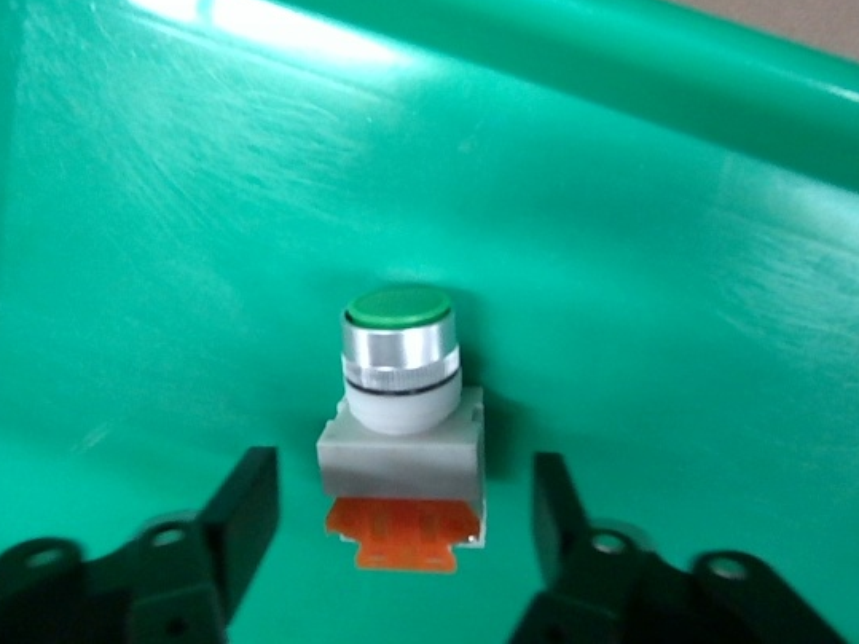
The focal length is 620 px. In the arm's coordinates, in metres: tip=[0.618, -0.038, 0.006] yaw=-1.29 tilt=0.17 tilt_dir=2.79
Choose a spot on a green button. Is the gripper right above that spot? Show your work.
Green button: pixel (400, 308)
Spot straight below the gripper: (404, 501)
Error right in the picture ≈ 0.002 m
Error up in the picture ≈ 0.055 m
Picture right, in the arm's axes = (cos(yaw), sin(yaw)) = (cos(-1.29), sin(-1.29)) = (0.277, -0.961)
Picture up, in the arm's axes = (-sin(yaw), cos(yaw)) = (0.961, 0.277)
Move = error right × picture right + error up × picture up = 0.002 × (0.277, -0.961) + 0.055 × (0.961, 0.277) = (0.053, 0.013) m
Target = tip + move = (0.618, -0.038) + (0.053, 0.013) = (0.671, -0.025) m
Length of the move = √(0.053² + 0.013²) = 0.055 m
Lined up (within 0.02 m)? 0.055 ≥ 0.02, so no
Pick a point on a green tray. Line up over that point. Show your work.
Green tray: pixel (231, 106)
Spot straight below the gripper: (404, 501)
Error right in the picture ≈ -0.040 m
Error up in the picture ≈ 0.103 m
Picture right, in the arm's axes = (cos(yaw), sin(yaw)) = (cos(-1.29), sin(-1.29)) = (0.277, -0.961)
Picture up, in the arm's axes = (-sin(yaw), cos(yaw)) = (0.961, 0.277)
Move = error right × picture right + error up × picture up = -0.040 × (0.277, -0.961) + 0.103 × (0.961, 0.277) = (0.088, 0.067) m
Target = tip + move = (0.618, -0.038) + (0.088, 0.067) = (0.706, 0.029) m
Length of the move = √(0.088² + 0.067²) = 0.111 m
Already lined up (within 0.02 m)? 0.111 ≥ 0.02, so no
